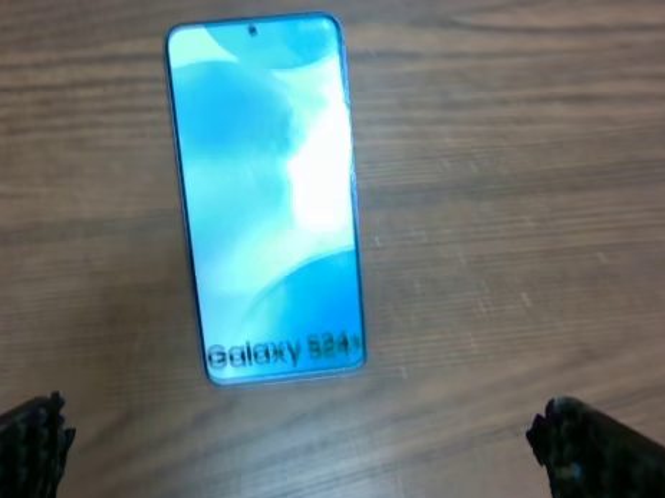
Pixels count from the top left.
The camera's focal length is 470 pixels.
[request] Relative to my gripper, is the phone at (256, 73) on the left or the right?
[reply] left
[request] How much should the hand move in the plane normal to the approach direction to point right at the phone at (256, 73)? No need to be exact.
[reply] 1 inch to the left and 2 inches up
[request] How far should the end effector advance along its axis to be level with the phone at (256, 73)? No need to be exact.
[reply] 6 inches
